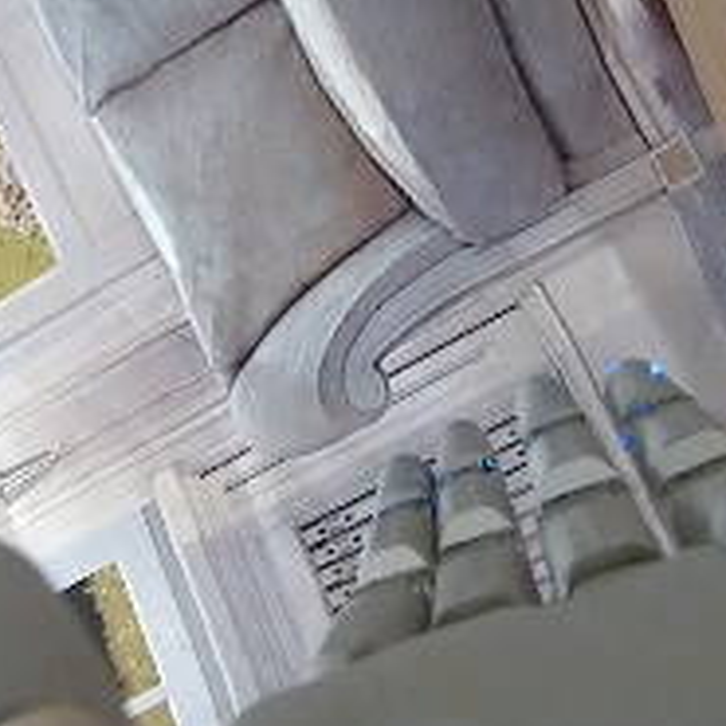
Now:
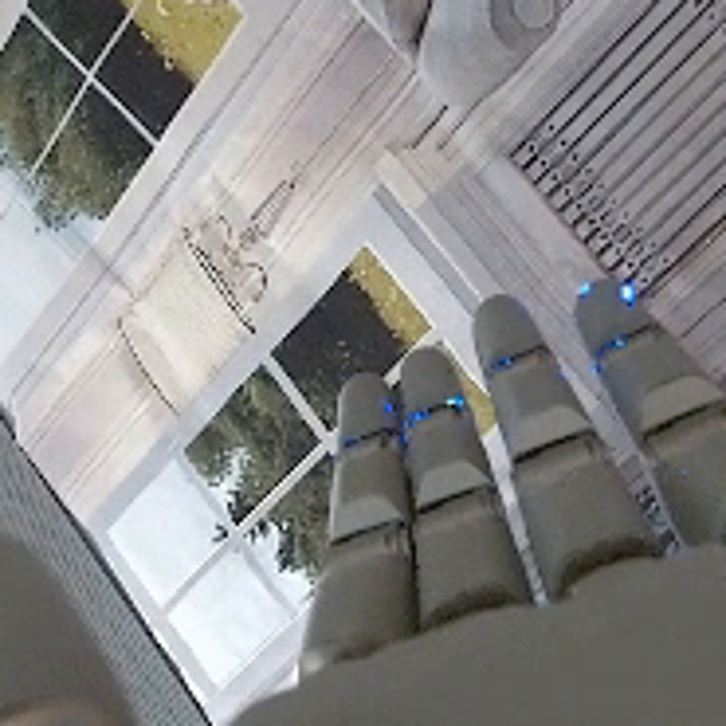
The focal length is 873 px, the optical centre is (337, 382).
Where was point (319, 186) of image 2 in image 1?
[86, 474]
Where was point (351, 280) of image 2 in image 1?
[87, 593]
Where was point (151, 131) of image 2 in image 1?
out of view
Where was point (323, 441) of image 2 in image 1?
out of view
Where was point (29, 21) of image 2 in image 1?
out of view
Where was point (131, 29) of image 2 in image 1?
out of view
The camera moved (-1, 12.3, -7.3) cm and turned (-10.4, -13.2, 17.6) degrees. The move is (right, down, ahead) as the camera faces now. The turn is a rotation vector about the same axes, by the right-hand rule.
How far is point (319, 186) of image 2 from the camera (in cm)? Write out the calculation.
In image 1: (86, 474)
Lens distortion: small, but non-square pixels can throw off triangulation
Estimated depth ~ 70.6 cm
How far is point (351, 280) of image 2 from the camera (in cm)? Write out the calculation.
In image 1: (87, 593)
Lens distortion: small, but non-square pixels can throw off triangulation
Estimated depth ~ 70.6 cm
